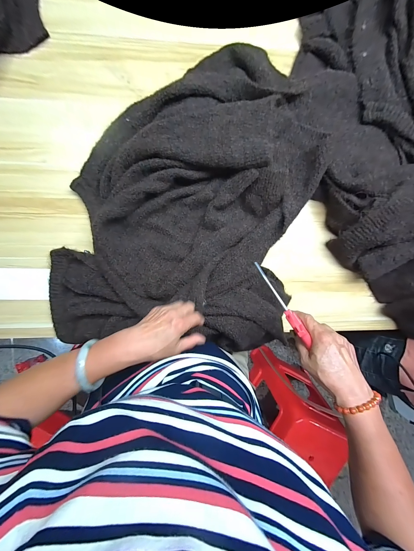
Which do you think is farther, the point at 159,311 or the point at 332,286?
the point at 332,286

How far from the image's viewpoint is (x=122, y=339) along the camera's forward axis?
1.021ft

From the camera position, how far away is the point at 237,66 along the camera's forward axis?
0.447m

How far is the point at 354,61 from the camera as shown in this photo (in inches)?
17.55

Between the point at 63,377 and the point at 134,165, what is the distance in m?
0.413

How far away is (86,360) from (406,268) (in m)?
0.679

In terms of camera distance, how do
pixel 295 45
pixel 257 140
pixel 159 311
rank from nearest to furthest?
pixel 159 311, pixel 257 140, pixel 295 45

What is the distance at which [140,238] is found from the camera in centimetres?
49.7

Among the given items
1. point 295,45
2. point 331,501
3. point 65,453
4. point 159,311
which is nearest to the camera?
point 65,453

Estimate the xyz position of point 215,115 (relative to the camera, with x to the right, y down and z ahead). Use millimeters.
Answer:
(18, -335, 433)

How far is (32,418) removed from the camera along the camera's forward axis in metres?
0.260

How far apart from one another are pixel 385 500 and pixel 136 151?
0.674 metres

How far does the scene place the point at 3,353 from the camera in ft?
3.940

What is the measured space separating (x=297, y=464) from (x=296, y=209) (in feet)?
1.386

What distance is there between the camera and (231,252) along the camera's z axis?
17.68 inches

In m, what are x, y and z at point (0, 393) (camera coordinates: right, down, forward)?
(-0.252, 0.145, 0.253)

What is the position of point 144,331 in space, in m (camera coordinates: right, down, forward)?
(-0.097, 0.087, 0.321)

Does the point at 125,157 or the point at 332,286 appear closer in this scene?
the point at 125,157

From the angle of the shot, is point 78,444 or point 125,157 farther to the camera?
point 125,157

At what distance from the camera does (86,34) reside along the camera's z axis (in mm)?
465

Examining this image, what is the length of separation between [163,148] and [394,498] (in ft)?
2.113

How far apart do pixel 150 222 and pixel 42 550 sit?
0.477m

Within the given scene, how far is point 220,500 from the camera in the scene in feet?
0.521
